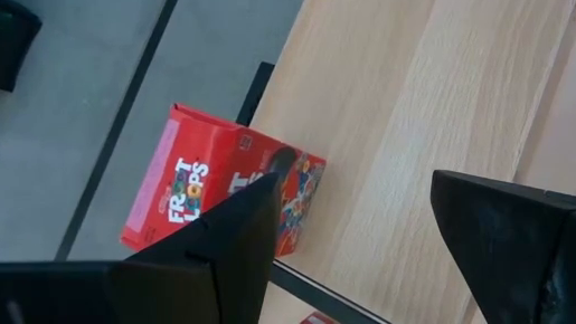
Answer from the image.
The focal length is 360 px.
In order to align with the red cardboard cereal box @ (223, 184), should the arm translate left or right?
left
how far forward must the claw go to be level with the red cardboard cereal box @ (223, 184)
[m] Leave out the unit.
0.049
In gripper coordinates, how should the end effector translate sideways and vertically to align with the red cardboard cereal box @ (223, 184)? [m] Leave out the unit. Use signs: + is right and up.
[-0.055, -0.026]
